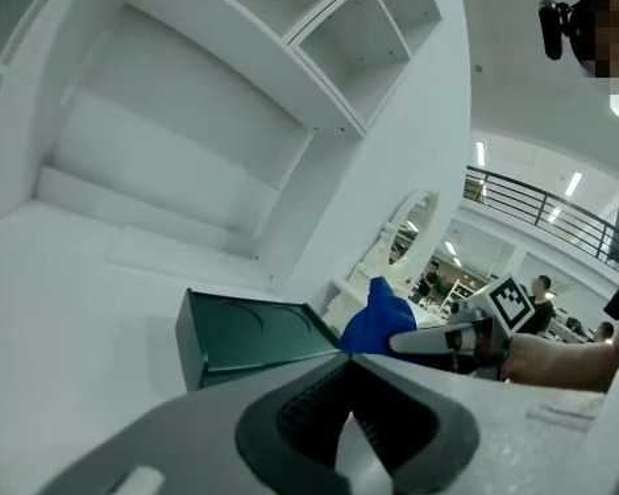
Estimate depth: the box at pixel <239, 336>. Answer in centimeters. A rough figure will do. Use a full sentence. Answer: From where the picture was taken, the box at pixel <239, 336> is about 26 cm away.
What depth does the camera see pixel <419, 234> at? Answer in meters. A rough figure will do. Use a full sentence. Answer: The range from the camera to pixel <419, 234> is 1.42 m.
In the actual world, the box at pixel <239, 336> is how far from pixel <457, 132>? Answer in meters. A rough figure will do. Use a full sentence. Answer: The actual distance between the box at pixel <239, 336> and pixel <457, 132> is close to 1.85 m.
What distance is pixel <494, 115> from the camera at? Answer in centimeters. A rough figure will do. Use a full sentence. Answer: Pixel <494, 115> lies at roughly 266 cm from the camera.
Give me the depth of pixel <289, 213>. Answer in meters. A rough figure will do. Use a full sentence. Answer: Seen from the camera, pixel <289, 213> lies at a depth of 0.63 m.
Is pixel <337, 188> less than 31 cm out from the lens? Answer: no
